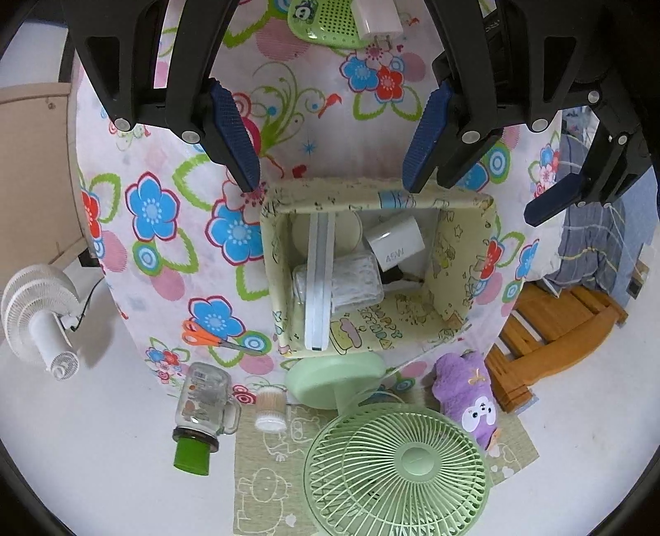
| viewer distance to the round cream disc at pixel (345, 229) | 263 millimeters. |
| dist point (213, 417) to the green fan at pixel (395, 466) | 262 millimeters. |
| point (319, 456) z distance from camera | 200 millimeters. |
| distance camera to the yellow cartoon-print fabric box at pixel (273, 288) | 195 millimeters. |
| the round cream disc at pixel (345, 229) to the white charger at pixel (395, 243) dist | 54 millimeters. |
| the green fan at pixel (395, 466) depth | 174 millimeters. |
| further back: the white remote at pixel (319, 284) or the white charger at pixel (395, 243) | The white charger. |
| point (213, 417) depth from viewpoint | 285 millimeters. |
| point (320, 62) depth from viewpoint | 199 millimeters. |
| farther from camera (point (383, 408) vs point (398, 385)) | Point (398, 385). |
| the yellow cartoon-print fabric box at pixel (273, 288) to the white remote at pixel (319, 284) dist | 36 millimeters. |
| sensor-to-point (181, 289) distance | 290 millimeters. |
